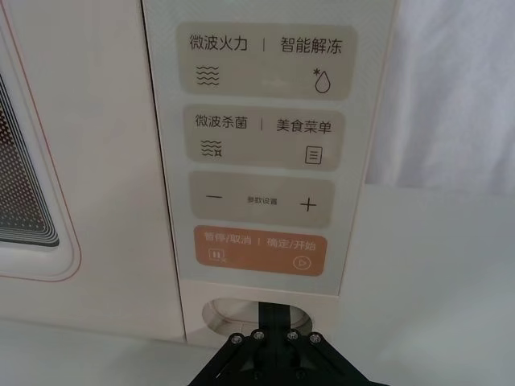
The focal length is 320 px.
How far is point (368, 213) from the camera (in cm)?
34.1
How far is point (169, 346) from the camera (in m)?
0.197
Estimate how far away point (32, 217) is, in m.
0.157
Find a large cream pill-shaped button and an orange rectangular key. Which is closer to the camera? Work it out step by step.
Large cream pill-shaped button: pixel (230, 313), depth ≈ 17.1 cm
Orange rectangular key: pixel (259, 249), depth ≈ 14.3 cm
Depths: 14.3 < 17.1
Closer: orange rectangular key
